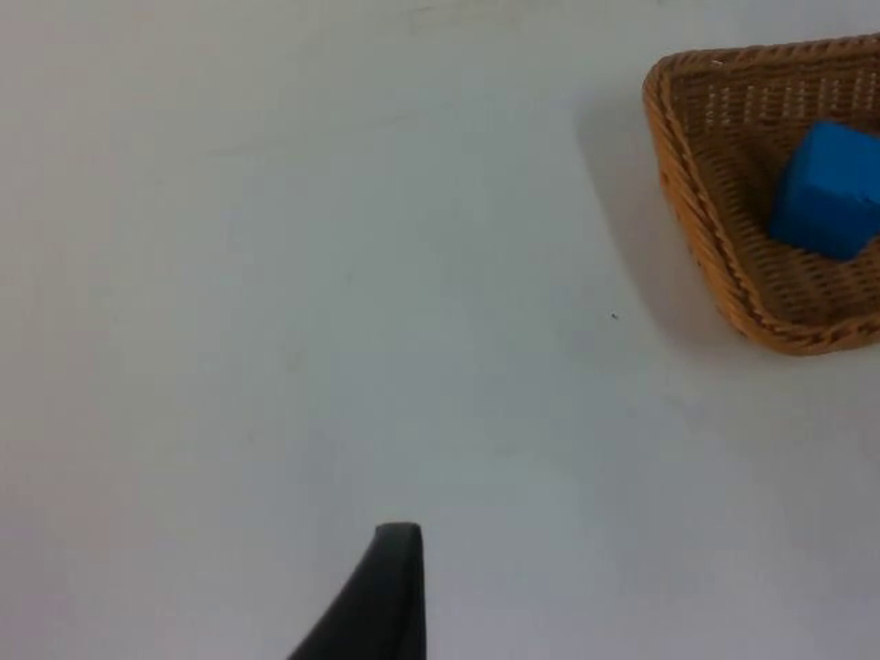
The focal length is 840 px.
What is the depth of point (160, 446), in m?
0.428
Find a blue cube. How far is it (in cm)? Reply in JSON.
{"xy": [828, 190], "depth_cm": 45.7}
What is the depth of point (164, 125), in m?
0.526
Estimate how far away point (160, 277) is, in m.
0.474
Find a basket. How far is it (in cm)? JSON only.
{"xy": [701, 206], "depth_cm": 45.3}
